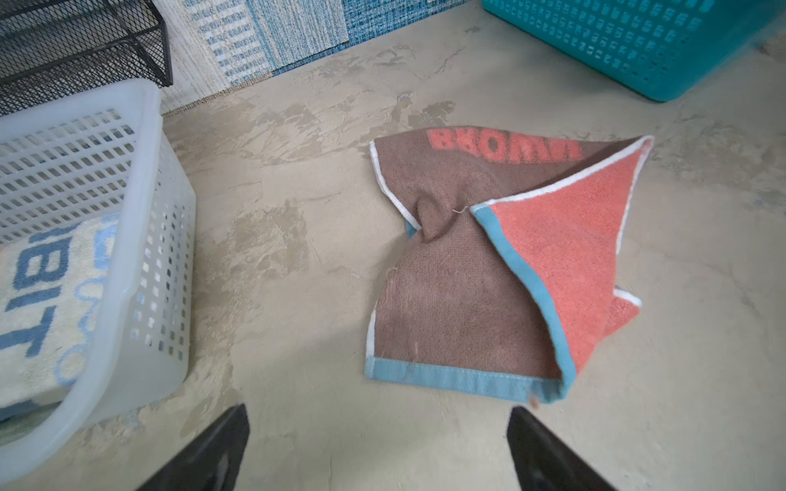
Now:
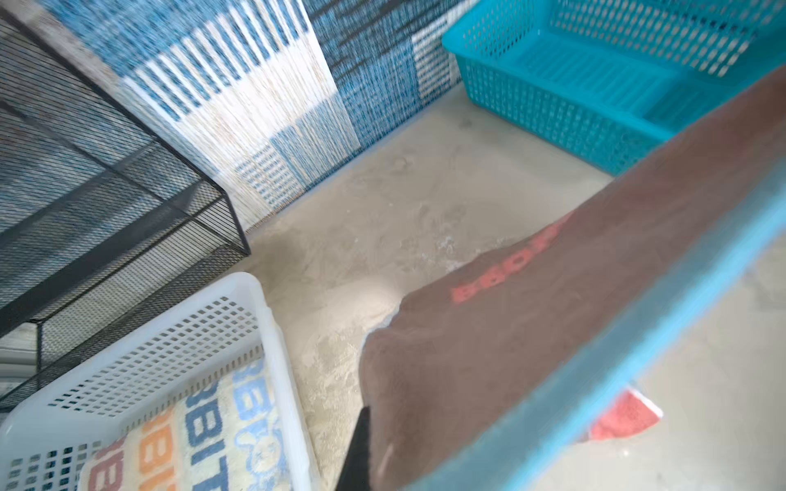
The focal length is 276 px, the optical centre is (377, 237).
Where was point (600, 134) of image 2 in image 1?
[636, 17]
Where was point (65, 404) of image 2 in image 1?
out of view
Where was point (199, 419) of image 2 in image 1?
[38, 257]
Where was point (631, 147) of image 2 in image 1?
[674, 29]
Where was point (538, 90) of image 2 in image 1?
out of view
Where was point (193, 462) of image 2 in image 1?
[9, 307]
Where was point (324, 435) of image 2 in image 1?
[212, 321]
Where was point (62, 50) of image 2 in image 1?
out of view
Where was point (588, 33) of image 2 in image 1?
out of view
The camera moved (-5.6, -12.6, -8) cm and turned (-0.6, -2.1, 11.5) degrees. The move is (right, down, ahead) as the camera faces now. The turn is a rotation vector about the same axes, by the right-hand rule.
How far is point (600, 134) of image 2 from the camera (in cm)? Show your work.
Match in image 1: (636, 17)
Lens distortion: small, but non-square pixels can throw off triangulation
Depth ≈ 32.7 cm
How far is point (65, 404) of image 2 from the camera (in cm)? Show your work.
Match in image 1: out of view, so can't triangulate
Depth ≈ 34.0 cm
